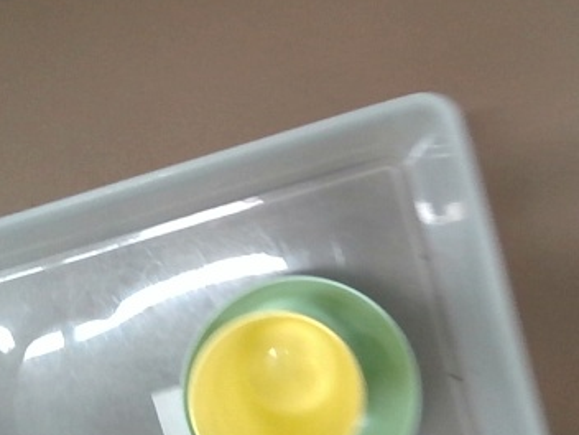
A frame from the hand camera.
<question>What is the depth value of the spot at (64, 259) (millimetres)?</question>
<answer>369 mm or so.</answer>
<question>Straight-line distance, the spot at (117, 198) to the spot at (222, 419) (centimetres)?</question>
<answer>Just about 10.7 cm.</answer>
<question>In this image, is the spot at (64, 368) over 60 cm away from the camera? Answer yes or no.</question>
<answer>no</answer>
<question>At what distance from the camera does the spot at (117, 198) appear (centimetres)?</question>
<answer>Depth: 28.2 cm.</answer>
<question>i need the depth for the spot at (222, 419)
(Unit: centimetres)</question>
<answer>Depth: 28.0 cm.</answer>
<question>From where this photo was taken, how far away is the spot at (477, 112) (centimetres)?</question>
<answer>About 36.3 cm from the camera.</answer>
